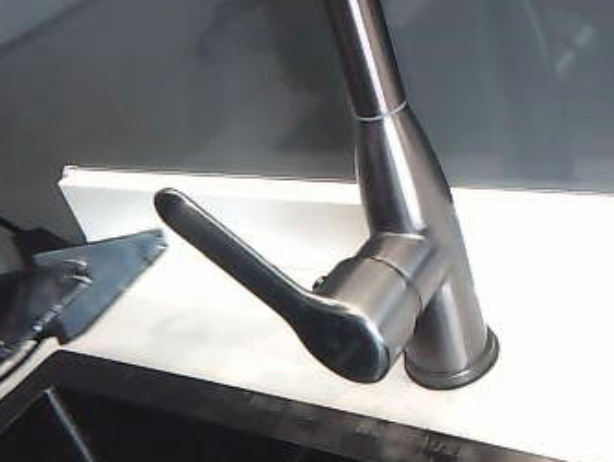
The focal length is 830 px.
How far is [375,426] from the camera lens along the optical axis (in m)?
0.399

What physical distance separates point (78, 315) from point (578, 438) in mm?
240

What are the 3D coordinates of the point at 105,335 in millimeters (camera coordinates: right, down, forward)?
(-125, 65, 545)

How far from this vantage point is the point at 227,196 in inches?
20.66

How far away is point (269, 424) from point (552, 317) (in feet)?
0.504

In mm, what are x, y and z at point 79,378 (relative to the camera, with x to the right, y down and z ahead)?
(-131, 85, 508)

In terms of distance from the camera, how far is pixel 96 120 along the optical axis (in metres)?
0.571

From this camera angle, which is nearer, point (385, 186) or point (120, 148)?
point (385, 186)

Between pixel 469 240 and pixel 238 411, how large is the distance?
150mm

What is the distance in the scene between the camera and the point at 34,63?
569mm

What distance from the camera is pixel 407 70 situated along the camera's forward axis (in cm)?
42.1

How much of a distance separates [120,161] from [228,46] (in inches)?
5.82

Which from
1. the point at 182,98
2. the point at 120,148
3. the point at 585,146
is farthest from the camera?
the point at 120,148

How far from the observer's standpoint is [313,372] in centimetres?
45.0

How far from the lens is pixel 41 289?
41.7cm

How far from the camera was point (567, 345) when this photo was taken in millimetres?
404

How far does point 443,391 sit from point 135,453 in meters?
0.183

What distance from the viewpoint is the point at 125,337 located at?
53.5cm

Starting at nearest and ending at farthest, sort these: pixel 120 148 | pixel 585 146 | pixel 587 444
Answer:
pixel 587 444
pixel 585 146
pixel 120 148

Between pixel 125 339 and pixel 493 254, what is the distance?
0.772 ft

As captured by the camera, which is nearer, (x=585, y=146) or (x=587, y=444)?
(x=587, y=444)

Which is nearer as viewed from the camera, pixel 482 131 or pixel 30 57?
pixel 482 131

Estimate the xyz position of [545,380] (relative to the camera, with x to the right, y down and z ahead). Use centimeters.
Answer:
(11.3, 7.1, 39.1)
